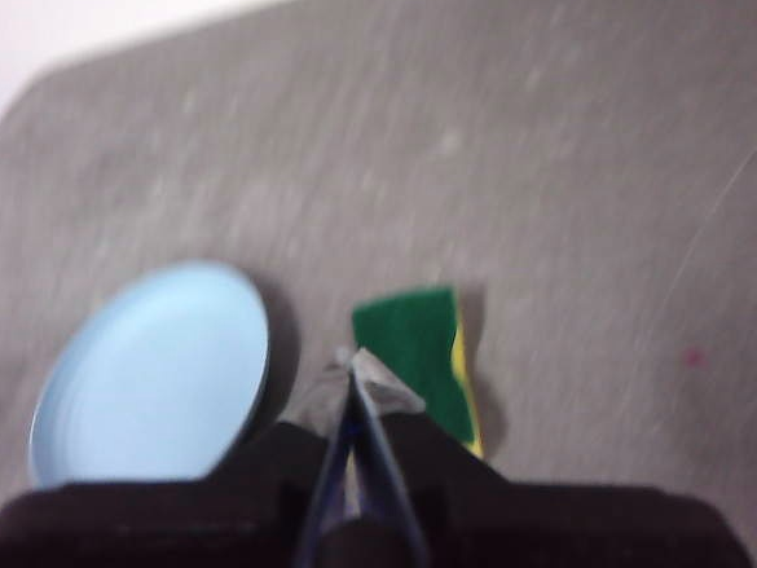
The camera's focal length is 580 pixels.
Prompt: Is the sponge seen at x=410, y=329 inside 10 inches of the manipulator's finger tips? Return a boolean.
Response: True

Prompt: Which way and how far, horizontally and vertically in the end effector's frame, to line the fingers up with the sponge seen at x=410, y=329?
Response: 1.4 inches to the right, 3.7 inches down

